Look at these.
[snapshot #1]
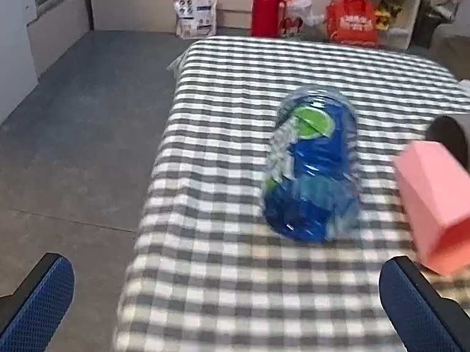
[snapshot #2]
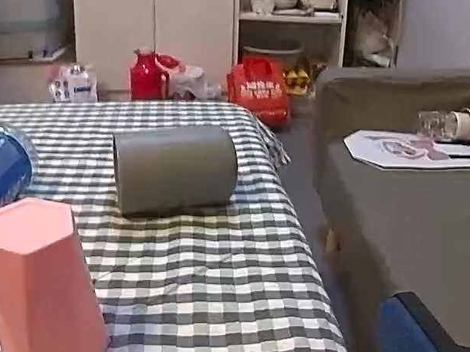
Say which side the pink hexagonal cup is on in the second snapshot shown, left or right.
left
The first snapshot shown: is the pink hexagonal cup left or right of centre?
right
